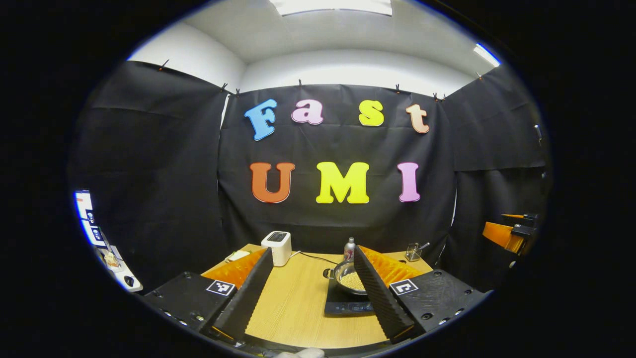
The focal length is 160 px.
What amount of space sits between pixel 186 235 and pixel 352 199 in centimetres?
108.0

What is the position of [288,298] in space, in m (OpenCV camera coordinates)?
(-0.104, 0.503, 0.439)

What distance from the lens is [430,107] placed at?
88.2 cm

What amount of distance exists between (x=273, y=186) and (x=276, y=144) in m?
0.310

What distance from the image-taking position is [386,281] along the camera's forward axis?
0.077m

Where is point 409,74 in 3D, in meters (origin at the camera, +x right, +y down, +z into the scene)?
(0.904, -1.165, 0.996)

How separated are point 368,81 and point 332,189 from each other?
3.553 ft

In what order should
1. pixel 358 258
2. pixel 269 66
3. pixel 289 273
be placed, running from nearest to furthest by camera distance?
pixel 358 258
pixel 289 273
pixel 269 66

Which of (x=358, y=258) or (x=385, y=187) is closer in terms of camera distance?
(x=358, y=258)

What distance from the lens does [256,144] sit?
3.303 feet

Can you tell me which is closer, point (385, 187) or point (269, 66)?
point (385, 187)

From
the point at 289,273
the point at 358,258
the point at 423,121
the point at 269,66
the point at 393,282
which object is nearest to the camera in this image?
the point at 393,282

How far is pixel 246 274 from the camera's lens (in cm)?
8.7

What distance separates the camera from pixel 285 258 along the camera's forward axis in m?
0.703

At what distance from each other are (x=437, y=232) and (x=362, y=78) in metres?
1.468

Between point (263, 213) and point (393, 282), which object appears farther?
point (263, 213)

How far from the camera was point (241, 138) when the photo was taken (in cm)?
102.0

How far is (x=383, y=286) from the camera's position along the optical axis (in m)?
0.070

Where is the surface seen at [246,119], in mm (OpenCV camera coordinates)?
(-522, -527, 1026)

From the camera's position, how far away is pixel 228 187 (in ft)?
3.301

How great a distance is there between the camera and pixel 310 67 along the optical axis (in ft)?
3.718

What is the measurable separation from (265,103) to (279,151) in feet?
1.510

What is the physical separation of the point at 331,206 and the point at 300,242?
1.098ft
